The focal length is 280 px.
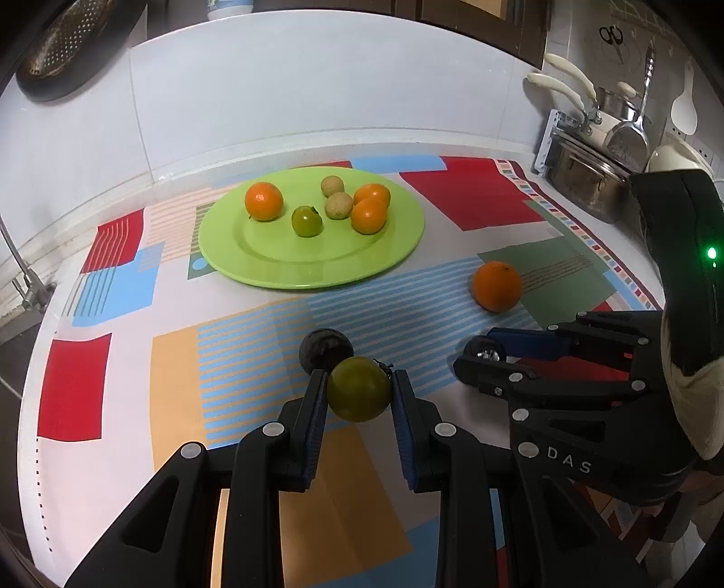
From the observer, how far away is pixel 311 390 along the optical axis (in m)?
0.104

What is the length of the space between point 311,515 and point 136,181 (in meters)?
0.412

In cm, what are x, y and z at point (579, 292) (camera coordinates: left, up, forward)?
(-23.6, 1.5, 22.7)

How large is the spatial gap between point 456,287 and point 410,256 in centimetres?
5.1

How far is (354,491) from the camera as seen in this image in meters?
0.119

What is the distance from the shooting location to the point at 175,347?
0.166 metres

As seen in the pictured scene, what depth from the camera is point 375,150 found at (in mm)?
358

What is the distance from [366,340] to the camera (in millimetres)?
181

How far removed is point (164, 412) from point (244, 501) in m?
0.130

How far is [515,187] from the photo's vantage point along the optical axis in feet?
1.275

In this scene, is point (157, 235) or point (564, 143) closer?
point (157, 235)

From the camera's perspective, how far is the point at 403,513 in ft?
0.364

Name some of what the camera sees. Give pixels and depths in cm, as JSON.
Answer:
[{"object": "green tomato", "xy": [359, 389], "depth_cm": 10.7}, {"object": "green plate", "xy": [290, 267], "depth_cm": 20.8}]

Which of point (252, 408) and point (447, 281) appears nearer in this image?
point (252, 408)

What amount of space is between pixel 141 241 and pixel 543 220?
1.748ft

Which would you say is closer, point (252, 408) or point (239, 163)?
point (252, 408)

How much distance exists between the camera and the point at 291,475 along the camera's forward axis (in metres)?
0.066

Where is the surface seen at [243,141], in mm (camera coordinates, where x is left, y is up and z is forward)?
(150, 215, 292)
